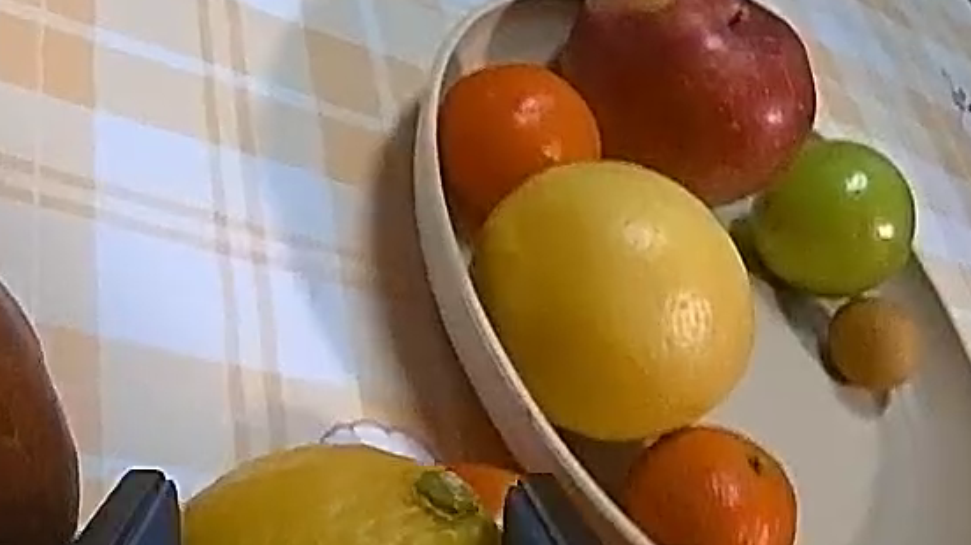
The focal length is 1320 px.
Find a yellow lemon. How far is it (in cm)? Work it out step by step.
Pixel: (609, 283)
Edges: (555, 168), (684, 425)
Span in the image = sqrt((684 - 555)^2 + (425 - 168)^2) = 288 px
True span: about 5.8 cm
Depth = focal length * true span / span in the image = 1320 * 5.8 / 288 = 26.6 cm
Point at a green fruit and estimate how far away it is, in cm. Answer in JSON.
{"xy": [834, 229], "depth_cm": 34.0}
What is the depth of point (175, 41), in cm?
29.3
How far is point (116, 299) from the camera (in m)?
0.239
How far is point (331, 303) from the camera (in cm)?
27.0
